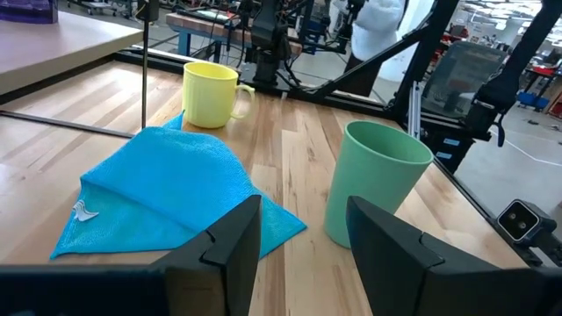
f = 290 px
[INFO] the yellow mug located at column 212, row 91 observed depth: 438mm.
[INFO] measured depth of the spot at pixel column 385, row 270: 75mm.
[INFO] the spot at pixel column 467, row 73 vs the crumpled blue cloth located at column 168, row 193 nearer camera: The crumpled blue cloth located at column 168, row 193.
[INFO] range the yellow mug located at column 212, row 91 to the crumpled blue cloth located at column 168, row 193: 205mm.
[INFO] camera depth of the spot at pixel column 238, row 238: 70mm.
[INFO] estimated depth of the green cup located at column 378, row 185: 252mm.
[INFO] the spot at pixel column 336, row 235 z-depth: 305mm.
